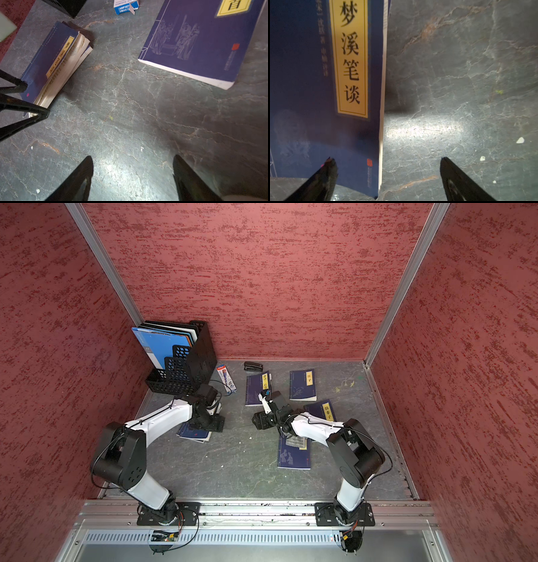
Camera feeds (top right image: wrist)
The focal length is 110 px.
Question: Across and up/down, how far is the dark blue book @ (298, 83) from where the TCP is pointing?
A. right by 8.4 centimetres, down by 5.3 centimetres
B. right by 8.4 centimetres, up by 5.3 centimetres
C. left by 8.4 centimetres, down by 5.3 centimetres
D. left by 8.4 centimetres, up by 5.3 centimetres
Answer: D.

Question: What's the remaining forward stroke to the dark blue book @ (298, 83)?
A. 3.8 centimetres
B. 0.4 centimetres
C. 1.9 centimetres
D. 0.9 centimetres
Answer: A.

